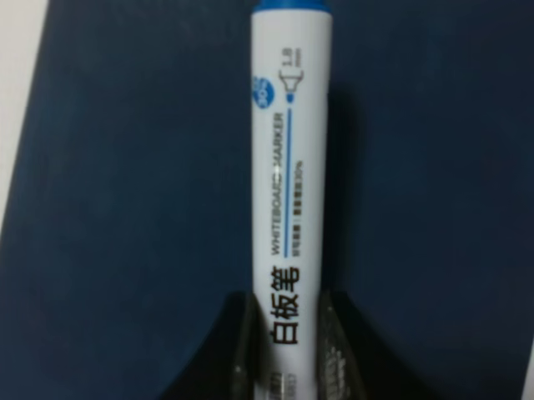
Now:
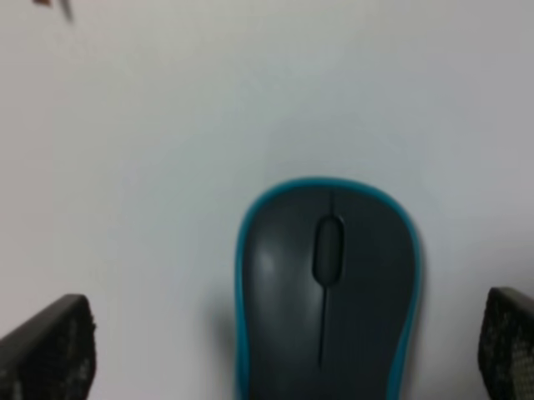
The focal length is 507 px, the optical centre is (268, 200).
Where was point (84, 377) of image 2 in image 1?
on the gripper
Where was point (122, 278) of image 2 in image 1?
out of view
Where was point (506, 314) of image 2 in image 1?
on the gripper
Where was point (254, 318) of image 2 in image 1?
out of view
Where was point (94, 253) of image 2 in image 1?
out of view
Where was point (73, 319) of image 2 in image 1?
on the gripper
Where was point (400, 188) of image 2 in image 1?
out of view
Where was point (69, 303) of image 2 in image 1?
on the gripper
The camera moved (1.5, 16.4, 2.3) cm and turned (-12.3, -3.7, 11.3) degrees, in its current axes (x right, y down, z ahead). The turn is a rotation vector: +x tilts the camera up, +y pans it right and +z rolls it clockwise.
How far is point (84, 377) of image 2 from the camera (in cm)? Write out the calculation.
Match in image 1: it moves with the camera, so can't triangulate
Depth by eye ≈ 10.5 cm
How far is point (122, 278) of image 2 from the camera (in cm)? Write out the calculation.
Match in image 1: out of view, so can't triangulate
Depth by eye ≈ 18.3 cm
